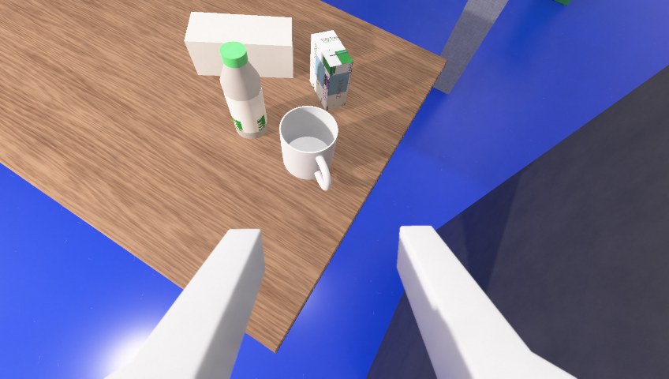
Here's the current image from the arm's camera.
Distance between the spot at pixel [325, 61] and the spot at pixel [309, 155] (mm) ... 153
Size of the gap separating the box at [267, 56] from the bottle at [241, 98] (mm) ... 83
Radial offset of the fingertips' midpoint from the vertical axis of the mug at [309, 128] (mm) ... 213
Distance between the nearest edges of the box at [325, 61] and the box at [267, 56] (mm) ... 30
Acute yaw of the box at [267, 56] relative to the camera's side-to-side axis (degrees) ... 4
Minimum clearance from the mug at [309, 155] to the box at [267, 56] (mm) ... 132
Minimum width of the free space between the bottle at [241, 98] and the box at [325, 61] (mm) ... 100
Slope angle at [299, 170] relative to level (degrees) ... 89
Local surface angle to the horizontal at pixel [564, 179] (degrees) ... 90
